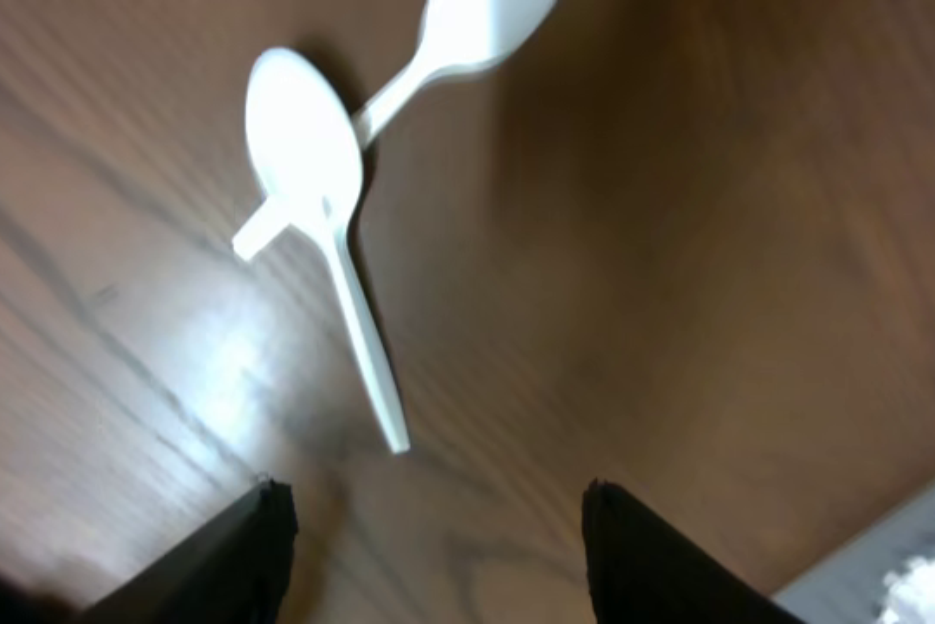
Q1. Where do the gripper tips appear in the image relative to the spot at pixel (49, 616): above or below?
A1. Above

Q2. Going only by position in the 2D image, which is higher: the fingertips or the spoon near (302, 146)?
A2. The spoon near (302, 146)

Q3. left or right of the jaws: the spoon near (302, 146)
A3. Left

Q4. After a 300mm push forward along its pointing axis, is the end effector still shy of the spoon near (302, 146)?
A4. No

